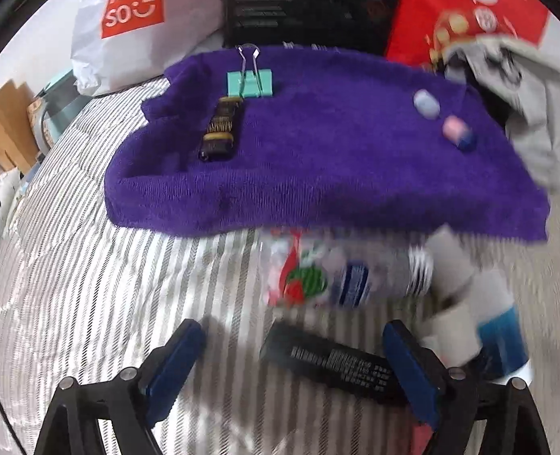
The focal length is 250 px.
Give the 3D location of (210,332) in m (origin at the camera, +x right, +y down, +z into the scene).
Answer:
(-0.035, 0.051, 0.111)

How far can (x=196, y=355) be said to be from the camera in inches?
3.83

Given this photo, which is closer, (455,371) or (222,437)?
(455,371)

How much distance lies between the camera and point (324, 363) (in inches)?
3.75

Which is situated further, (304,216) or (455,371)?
(304,216)

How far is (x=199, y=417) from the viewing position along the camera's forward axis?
87 mm

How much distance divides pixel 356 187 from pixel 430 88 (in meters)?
0.241

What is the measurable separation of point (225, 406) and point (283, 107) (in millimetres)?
220

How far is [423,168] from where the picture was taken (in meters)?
0.166

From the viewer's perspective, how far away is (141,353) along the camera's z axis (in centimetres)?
10.3

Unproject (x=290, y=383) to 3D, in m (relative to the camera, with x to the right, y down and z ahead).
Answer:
(0.004, 0.072, 0.098)

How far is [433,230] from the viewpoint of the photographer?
5.33 inches

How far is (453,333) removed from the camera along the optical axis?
0.281ft

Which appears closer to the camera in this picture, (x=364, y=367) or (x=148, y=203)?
(x=364, y=367)

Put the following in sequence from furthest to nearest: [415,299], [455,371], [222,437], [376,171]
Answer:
[376,171]
[415,299]
[222,437]
[455,371]

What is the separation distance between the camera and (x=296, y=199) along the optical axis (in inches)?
4.64

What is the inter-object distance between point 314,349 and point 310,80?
0.249 m

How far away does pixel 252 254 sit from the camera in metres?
0.133

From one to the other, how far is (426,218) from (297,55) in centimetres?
21.7

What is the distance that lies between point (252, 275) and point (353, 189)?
67mm

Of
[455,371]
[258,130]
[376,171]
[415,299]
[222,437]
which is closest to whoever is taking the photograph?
[455,371]

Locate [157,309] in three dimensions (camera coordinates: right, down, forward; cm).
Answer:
(-6.7, 4.2, 11.6)

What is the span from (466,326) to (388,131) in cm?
16.5
